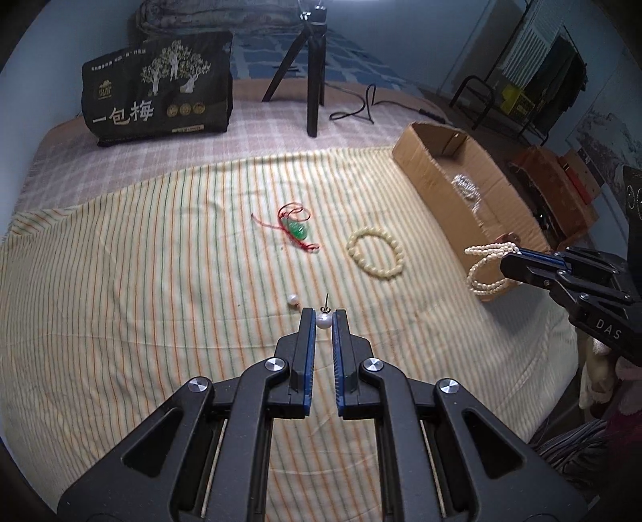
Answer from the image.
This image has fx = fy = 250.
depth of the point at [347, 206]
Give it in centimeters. 27.8 cm
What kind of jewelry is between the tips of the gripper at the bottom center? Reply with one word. Earring
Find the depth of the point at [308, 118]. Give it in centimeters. 33.2 cm
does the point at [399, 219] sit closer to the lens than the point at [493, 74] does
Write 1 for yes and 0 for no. 1
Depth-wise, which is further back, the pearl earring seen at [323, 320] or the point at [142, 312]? the point at [142, 312]
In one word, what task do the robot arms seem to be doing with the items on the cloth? Sorting
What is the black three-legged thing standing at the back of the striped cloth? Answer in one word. Tripod
